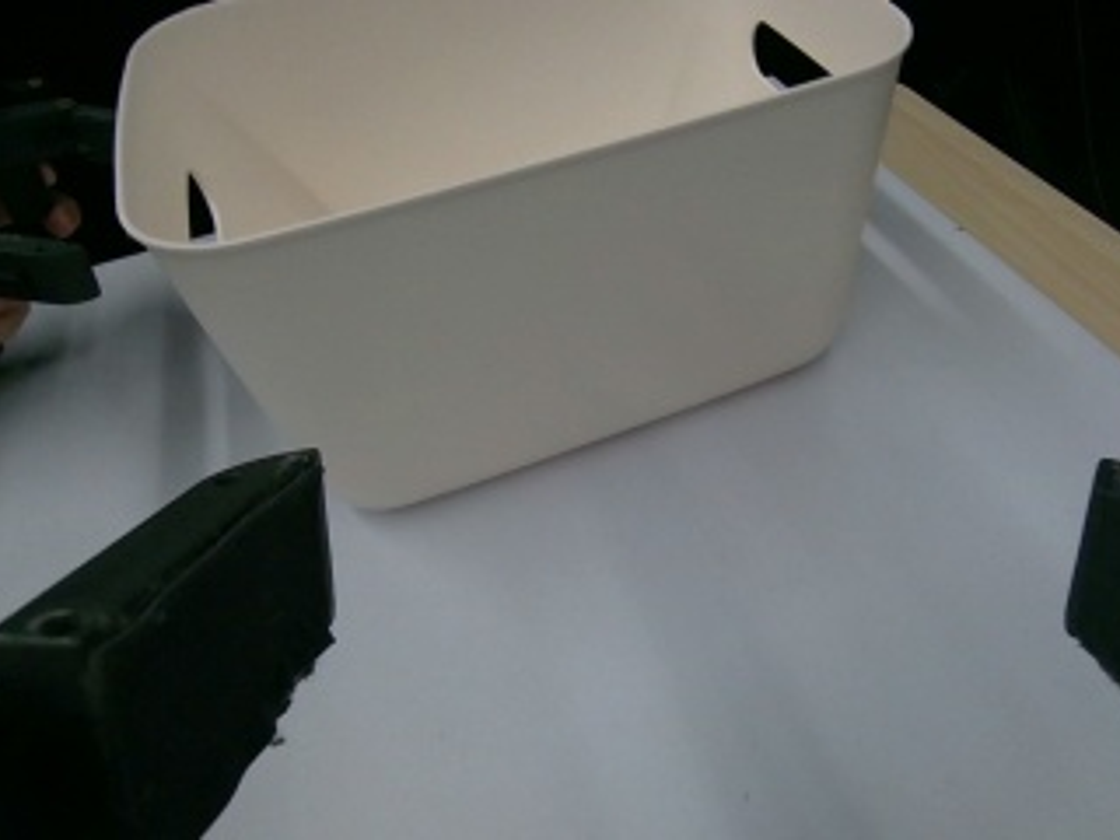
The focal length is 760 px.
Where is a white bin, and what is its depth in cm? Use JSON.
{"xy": [533, 250], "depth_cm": 23.8}
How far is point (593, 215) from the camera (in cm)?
23.7
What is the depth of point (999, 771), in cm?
24.2
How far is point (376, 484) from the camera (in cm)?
29.5
